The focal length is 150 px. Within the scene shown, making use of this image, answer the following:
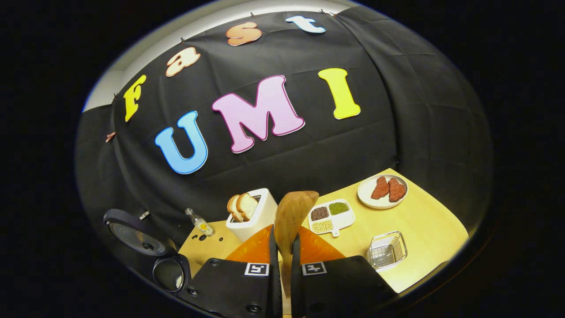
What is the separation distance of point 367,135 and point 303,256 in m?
0.797

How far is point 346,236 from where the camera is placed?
1.171 ft

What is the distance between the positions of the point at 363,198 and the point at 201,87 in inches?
35.87

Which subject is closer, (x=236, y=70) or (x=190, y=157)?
(x=236, y=70)

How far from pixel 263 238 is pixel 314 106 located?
0.646 meters

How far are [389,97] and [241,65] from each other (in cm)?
87.6

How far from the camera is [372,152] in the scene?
71.7 centimetres

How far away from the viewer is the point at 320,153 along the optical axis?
0.674 meters

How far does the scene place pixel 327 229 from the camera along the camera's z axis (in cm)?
40.7

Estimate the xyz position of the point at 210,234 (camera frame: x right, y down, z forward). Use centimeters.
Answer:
(-36.4, 40.8, 54.6)

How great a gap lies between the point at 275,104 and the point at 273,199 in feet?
1.510

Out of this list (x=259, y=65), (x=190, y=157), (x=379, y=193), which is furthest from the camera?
(x=190, y=157)

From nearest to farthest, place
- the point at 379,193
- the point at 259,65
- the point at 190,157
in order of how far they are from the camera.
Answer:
1. the point at 379,193
2. the point at 259,65
3. the point at 190,157

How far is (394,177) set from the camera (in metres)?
0.462

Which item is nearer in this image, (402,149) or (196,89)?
(196,89)

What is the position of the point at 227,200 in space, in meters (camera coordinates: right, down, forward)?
(-0.303, 0.228, 0.685)

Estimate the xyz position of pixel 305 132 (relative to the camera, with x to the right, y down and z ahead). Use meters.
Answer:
(0.098, -0.156, 0.637)

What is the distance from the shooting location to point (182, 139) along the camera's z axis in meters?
0.559

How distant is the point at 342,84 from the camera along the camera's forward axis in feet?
1.927

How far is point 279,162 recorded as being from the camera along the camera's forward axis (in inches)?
26.03

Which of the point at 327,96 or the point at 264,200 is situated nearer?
the point at 264,200

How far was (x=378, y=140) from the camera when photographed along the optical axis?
70.0 cm

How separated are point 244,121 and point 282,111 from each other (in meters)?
0.175
